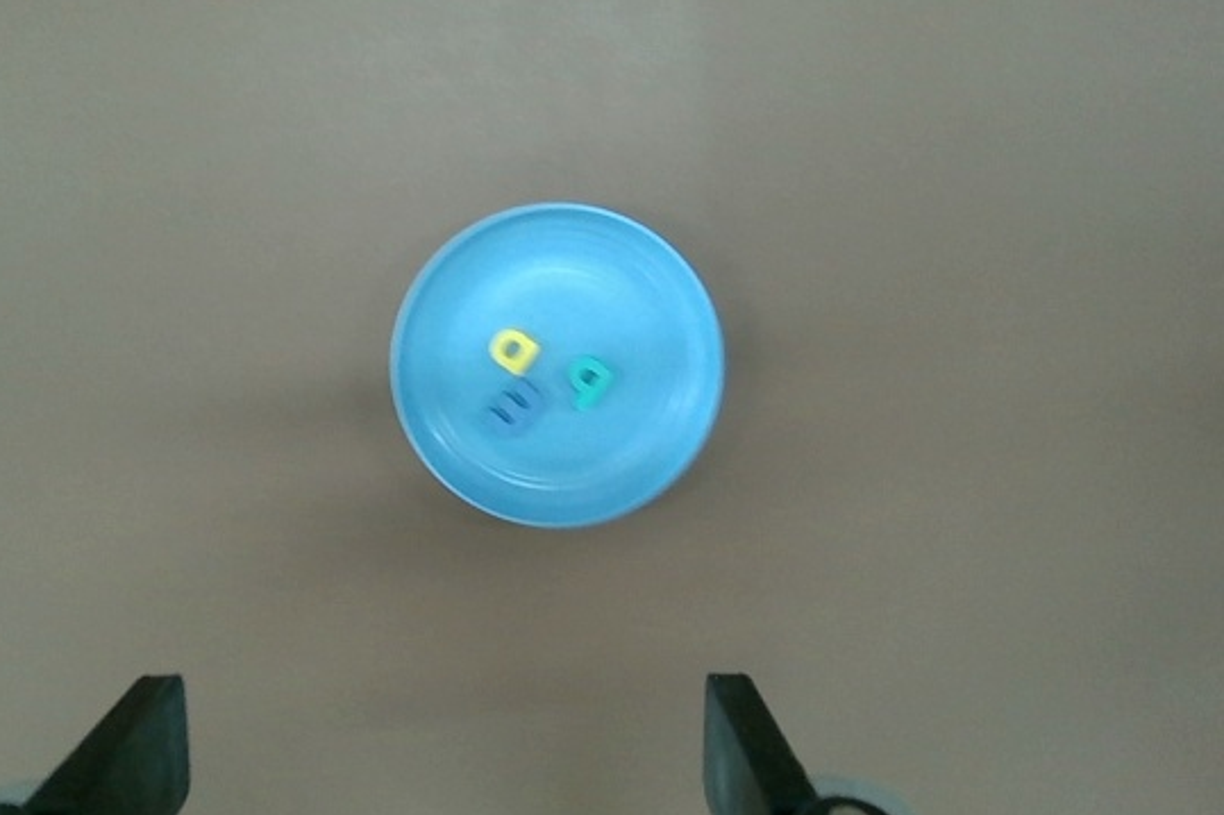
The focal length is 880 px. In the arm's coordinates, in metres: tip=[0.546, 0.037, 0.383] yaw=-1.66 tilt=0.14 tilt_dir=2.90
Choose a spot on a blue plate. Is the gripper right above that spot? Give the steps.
Blue plate: at (555, 341)
Spot straight below the gripper: (500, 324)
Error right in the picture ≈ 0.033 m
Error up in the picture ≈ -0.011 m
Picture right, in the arm's axes = (cos(yaw), sin(yaw)) = (cos(-1.66), sin(-1.66)) = (-0.089, -0.996)
Picture up, in the arm's axes = (-sin(yaw), cos(yaw)) = (0.996, -0.089)
Move = error right × picture right + error up × picture up = 0.033 × (-0.089, -0.996) + (-0.011) × (0.996, -0.089) = (-0.014, -0.032) m
New position = tip + move = (0.546, 0.037) + (-0.014, -0.032) = (0.532, 0.005) m
Distance to move = √((-0.014)² + (-0.032)²) = 0.035 m
Lined up (within 0.02 m)? 0.035 ≥ 0.02, so no
